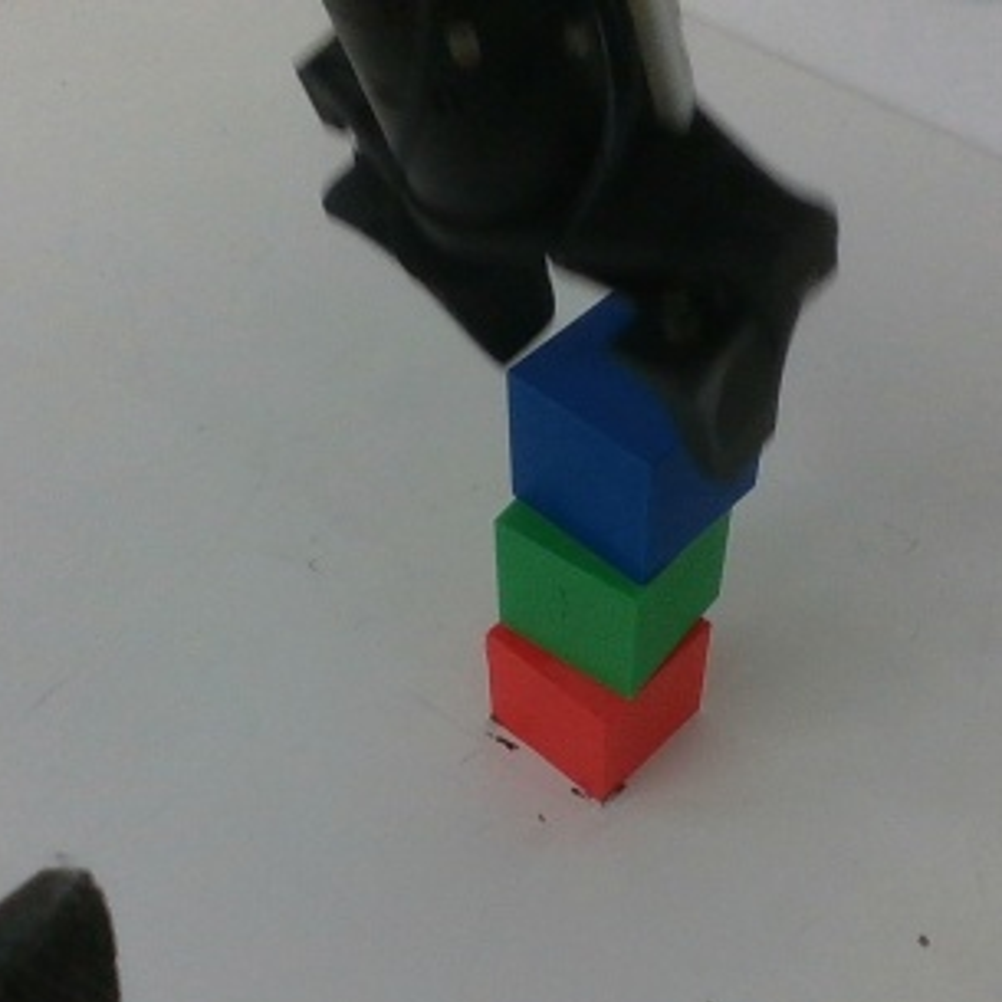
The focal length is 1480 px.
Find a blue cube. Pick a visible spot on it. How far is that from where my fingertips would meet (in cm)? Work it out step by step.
Where the fingertips would meet: at (572, 984), depth ≈ 11.9 cm
Blue cube: at (609, 478), depth ≈ 37.3 cm
Forward = object depth - fingertip depth = 37.3 - 11.9 = 25.4 cm
Right of the fingertips ≈ 2.3 cm
Down from the fingertips ≈ -5.9 cm
Distance = √(forward² + right² + down²) = √(25.4² + 2.3² + (-5.9)²) = 26.2 cm
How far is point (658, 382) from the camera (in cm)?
30.4
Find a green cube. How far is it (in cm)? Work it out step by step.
Pixel: (609, 622)
Edges: (500, 596), (707, 606)
Size in the image = √((707 - 500)² + (606 - 596)²) = 207 px
True size ≈ 6.1 cm
Depth = focal length · true size / size in the image = 1480 · 6.1 / 207 = 43.6 cm
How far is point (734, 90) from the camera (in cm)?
68.7
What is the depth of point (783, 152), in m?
0.659
